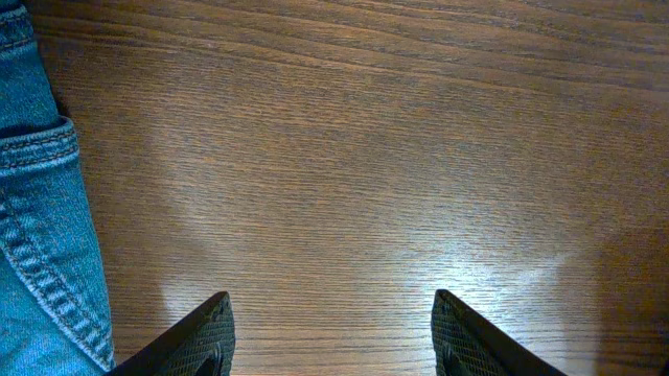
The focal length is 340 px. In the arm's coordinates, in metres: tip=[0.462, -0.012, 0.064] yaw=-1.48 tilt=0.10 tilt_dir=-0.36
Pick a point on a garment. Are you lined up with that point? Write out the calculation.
Garment: at (54, 302)
Where the gripper would land: (326, 205)
Offset right in the picture: about -0.114 m
Offset up in the picture: about -0.031 m
Picture right, in the arm's axes = (cos(yaw), sin(yaw)) = (cos(-1.48), sin(-1.48)) = (0.091, -0.996)
Picture up, in the arm's axes = (-sin(yaw), cos(yaw)) = (0.996, 0.091)
Move = offset right * picture right + offset up * picture up = -0.114 * (0.091, -0.996) + (-0.031) * (0.996, 0.091) = (-0.041, 0.111) m
Goal = tip + move = (0.462, -0.012) + (-0.041, 0.111) = (0.421, 0.099) m
Length of the move = sqrt((-0.041)^2 + 0.111^2) = 0.118 m
Lined up (within 0.02 m)? 0.118 >= 0.02, so no
